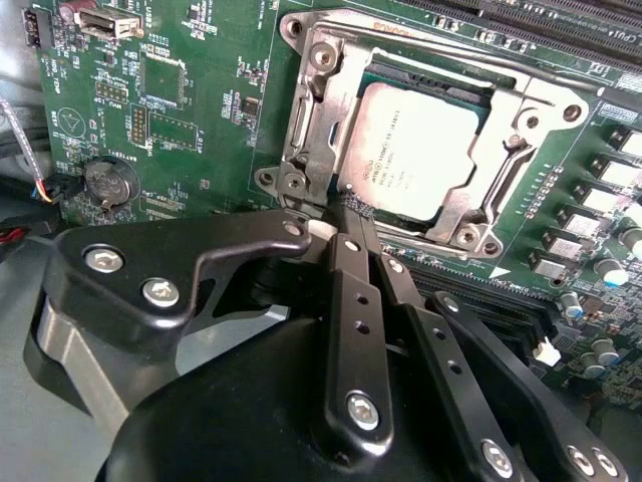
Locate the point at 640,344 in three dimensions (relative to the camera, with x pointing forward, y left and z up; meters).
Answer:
(0.171, -0.139, -0.046)

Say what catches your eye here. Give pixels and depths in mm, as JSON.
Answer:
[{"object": "silver cpu cover", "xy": [493, 192], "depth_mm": 141}, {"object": "socket screw", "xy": [291, 184], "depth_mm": 153}, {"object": "green motherboard", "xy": [192, 110], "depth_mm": 151}, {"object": "round coin battery", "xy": [108, 182], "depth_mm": 168}]

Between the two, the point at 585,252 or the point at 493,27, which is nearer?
the point at 493,27

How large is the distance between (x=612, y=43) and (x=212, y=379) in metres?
0.14

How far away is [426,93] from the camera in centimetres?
12.6

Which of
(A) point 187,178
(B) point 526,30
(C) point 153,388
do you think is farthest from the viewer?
(A) point 187,178

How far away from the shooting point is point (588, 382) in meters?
0.19

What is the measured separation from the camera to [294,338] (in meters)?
0.08

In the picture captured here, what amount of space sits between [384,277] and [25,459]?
0.12 m

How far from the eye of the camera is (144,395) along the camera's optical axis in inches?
2.54

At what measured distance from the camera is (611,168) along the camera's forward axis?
0.13 meters

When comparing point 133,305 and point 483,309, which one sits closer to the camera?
point 133,305

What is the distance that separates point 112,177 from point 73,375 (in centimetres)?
11.6

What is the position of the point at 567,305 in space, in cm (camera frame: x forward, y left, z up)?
(15.9, -10.0, -2.7)

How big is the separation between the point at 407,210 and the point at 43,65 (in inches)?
5.94

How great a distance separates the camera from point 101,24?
0.416 feet

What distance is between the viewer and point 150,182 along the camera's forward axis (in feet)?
0.56

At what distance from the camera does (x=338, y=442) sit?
2.37 inches
